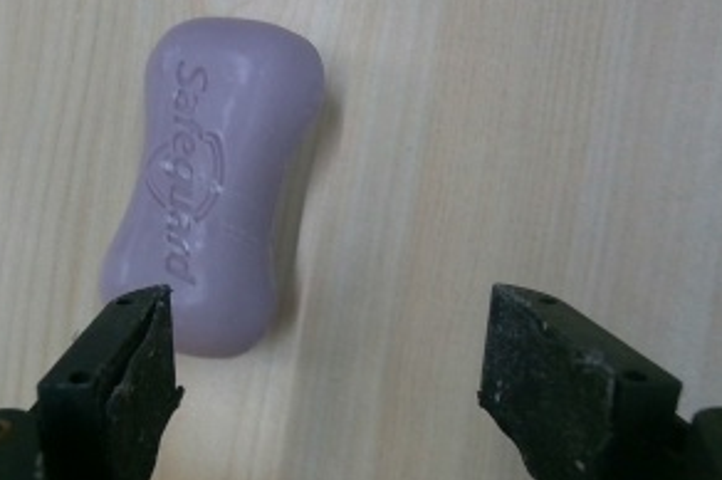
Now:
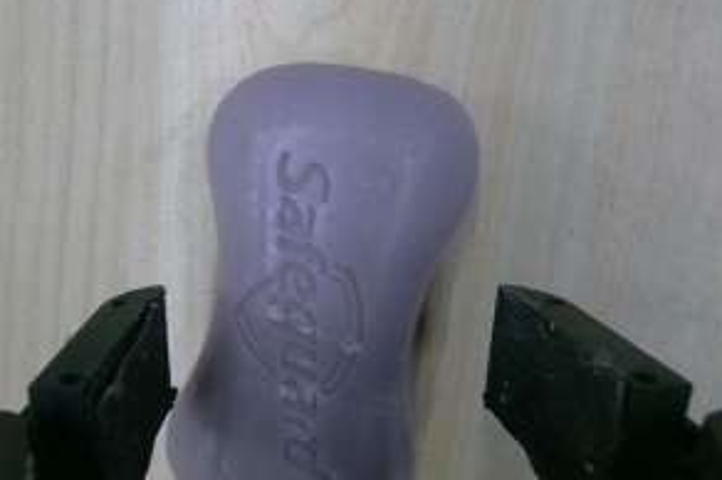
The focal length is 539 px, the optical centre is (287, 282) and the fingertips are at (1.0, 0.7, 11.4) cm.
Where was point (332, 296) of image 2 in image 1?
[204, 154]
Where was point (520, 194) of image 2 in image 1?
[372, 121]
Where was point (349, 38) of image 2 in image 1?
[258, 14]
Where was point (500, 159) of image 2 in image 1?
[359, 98]
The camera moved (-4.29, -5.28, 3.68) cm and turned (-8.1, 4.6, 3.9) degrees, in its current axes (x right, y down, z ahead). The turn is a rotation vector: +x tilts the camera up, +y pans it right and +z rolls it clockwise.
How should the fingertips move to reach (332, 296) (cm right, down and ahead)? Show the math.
Same point in image 1: (204, 154)
Lens distortion: small
Without the rotation = (204, 154) rotated by (8.1, -4.6, -3.9) degrees = (142, 75)
Parallax in y = 75 - 296 = -221 px
Pixels from centre = 75 - 282 = -207 px
Depth = (focal length * move down - pixels from centre * move ahead) / parallax = (539 * (-5.28) - (-207) * 3.68) / (-221) = (-2845.92 - (-761.76)) / (-221) = -2084.16 / (-221) = 9.4 cm
Right of the camera = (x - centre x) * depth / focal length = (332 - 287) * 9.4 / 539 = 0.8 cm
Down from the camera = (y - centre y) * depth / focal length = (296 - 282) * 9.4 / 539 = 0.2 cm
Offset = (right, down, depth) - fingertips = (0.8, 0.2, 9.4) - (1.0, 0.7, 11.4) = (-0.2, -0.5, -2.0) cm
Between the fingers? maybe
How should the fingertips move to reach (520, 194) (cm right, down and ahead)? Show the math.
Same point in image 1: (372, 121)
Lens distortion: small
Without the rotation = (372, 121) rotated by (8.1, -4.6, -3.9) degrees = (317, 31)
Parallax in x = 317 - 520 = -203 px
Pixels from centre = 317 - 287 = 30 px
Depth = (focal length * move right - pixels from centre * move ahead) / parallax = (539 * (-4.29) - 30 * 3.68) / (-203) = (-2312.31 - 110.4) / (-203) = -2422.71 / (-203) = 11.9 cm
Right of the camera = (x - centre x) * depth / focal length = (520 - 287) * 11.9 / 539 = 5.1 cm
Down from the camera = (y - centre y) * depth / focal length = (194 - 282) * 11.9 / 539 = -1.9 cm
Offset = (right, down, depth) - fingertips = (5.1, -1.9, 11.9) - (1.0, 0.7, 11.4) = (4.1, -2.6, 0.5) cm
Between the fingers? no
